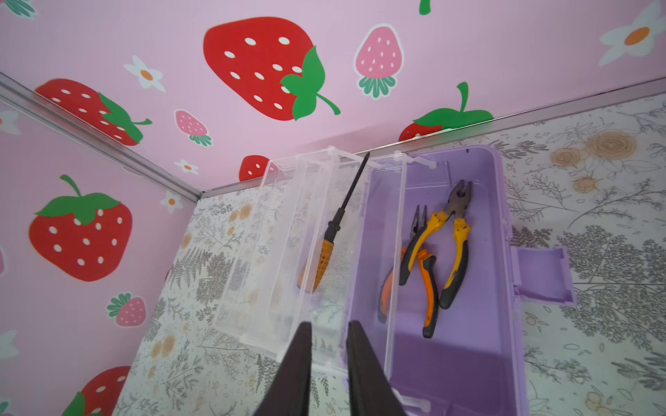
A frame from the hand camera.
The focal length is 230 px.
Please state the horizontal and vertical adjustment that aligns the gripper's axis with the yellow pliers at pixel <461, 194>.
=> Right: 18.9cm, down: 5.0cm.
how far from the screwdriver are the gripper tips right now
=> 20.8cm.
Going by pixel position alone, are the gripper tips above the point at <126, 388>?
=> Yes.
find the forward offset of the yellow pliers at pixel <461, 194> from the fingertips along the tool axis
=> 23.4cm.
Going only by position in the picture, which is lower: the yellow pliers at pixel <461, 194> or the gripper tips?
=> The gripper tips.
